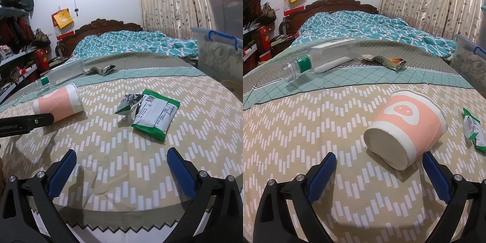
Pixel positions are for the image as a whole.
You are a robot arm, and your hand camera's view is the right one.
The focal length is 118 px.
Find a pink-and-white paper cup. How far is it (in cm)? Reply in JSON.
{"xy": [402, 126], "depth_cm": 9.7}
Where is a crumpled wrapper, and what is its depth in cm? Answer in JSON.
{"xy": [385, 61], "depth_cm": 26.7}
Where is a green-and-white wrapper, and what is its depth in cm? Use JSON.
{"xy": [474, 130], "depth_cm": 15.1}
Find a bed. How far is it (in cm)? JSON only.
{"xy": [287, 128], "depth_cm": 12.6}
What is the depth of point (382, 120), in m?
0.102
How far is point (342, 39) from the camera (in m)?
0.228
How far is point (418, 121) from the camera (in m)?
0.107
